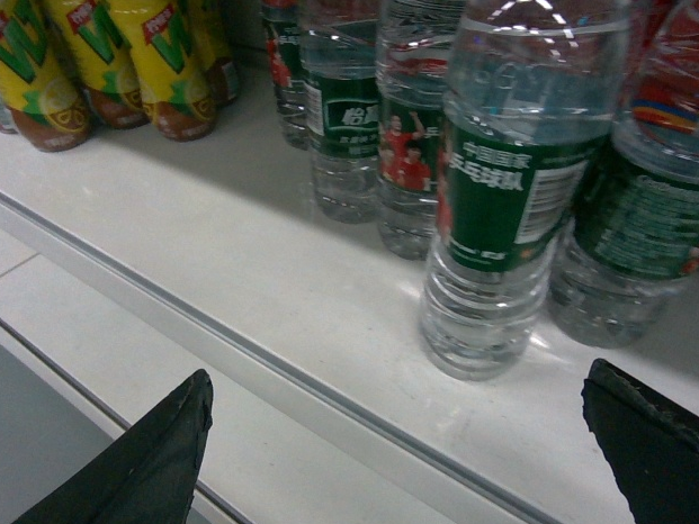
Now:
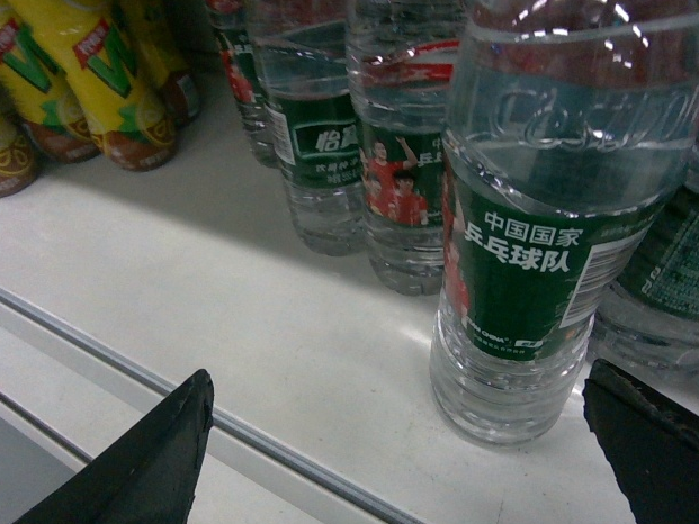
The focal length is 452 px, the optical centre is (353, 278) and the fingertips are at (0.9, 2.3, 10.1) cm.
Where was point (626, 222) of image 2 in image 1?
[563, 153]
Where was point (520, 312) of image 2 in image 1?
[487, 225]
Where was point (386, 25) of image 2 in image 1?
[409, 26]
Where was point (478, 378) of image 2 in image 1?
[455, 296]
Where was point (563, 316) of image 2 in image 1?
[519, 231]
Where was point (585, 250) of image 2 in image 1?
[533, 172]
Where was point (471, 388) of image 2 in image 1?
[448, 309]
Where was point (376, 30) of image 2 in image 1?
[401, 29]
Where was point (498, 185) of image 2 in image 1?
[474, 120]
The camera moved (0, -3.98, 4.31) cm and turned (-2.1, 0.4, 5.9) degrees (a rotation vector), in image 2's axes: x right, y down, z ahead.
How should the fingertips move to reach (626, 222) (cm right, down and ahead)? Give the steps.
In image 1: (563, 153)
Lens distortion: small
With the camera's turn undone = (563, 153) rotated by (2.1, -0.4, -5.9) degrees = (547, 114)
Shift in y = 114 − 222 = -108 px
Pixels from centre = 114 − 278 = -164 px
Depth = (focal length × move down − pixels from centre × move ahead) ÷ shift = (452 × (-3.98) − (-164) × 4.31) ÷ (-108) = (-1798.96 − (-706.84)) ÷ (-108) = -1092.12 ÷ (-108) = 10.1 cm
Right of the camera = (x − centre x) × depth ÷ focal length = (626 − 353) × 10.1 ÷ 452 = 6.1 cm
Down from the camera = (y − centre y) × depth ÷ focal length = (222 − 278) × 10.1 ÷ 452 = -1.3 cm
From the fingertips = (right, down, depth) − fingertips = (6.1, -1.3, 10.1) − (0.9, 2.3, 10.1) = (5.2, -3.6, 0.0) cm
Would closing now pinch that exact spot? no
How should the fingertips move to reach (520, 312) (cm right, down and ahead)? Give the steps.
In image 1: (487, 225)
Lens distortion: small
With the camera's turn undone = (487, 225) rotated by (2.1, -0.4, -5.9) degrees = (477, 195)
Shift in y = 195 − 312 = -117 px
Pixels from centre = 195 − 278 = -83 px
Depth = (focal length × move down − pixels from centre × move ahead) ÷ shift = (452 × (-3.98) − (-83) × 4.31) ÷ (-117) = (-1798.96 − (-357.73)) ÷ (-117) = -1441.23 ÷ (-117) = 12.3 cm
Right of the camera = (x − centre x) × depth ÷ focal length = (520 − 353) × 12.3 ÷ 452 = 4.5 cm
Down from the camera = (y − centre y) × depth ÷ focal length = (312 − 278) × 12.3 ÷ 452 = 0.9 cm
From the fingertips = (right, down, depth) − fingertips = (4.5, 0.9, 12.3) − (0.9, 2.3, 10.1) = (3.6, -1.4, 2.2) cm
Would closing now pinch that exact spot? no
